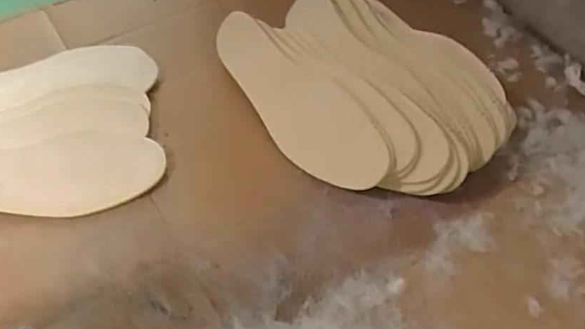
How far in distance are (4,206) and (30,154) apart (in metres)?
0.059

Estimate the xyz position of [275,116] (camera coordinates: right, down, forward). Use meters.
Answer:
(-0.019, -0.054, 0.565)

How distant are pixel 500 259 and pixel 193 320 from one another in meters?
0.272

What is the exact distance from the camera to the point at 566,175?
1.603 ft

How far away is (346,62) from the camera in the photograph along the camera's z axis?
532mm

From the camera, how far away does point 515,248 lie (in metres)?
0.438

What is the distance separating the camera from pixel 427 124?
48.0cm

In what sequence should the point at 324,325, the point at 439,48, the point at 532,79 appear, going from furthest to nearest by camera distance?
1. the point at 532,79
2. the point at 439,48
3. the point at 324,325

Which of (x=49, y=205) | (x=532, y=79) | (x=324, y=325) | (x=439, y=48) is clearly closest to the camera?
(x=324, y=325)

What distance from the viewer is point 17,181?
0.499 meters

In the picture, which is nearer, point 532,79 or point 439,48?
point 439,48

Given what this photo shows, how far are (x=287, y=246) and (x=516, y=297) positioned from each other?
20.5 centimetres

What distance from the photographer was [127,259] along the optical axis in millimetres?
475

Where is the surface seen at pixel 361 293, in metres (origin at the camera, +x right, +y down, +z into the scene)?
(0.057, 0.105, 0.413)

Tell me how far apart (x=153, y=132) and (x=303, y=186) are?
0.181 m

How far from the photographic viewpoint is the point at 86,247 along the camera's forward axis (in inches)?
18.90

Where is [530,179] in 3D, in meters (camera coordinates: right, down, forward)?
(0.229, 0.015, 0.492)

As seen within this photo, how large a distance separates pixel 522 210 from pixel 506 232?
3.0 centimetres

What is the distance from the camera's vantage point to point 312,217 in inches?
20.33

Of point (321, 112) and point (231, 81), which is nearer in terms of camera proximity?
point (321, 112)

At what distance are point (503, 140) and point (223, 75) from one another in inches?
12.75

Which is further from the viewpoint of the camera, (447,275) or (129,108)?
(129,108)

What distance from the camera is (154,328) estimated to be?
0.438m
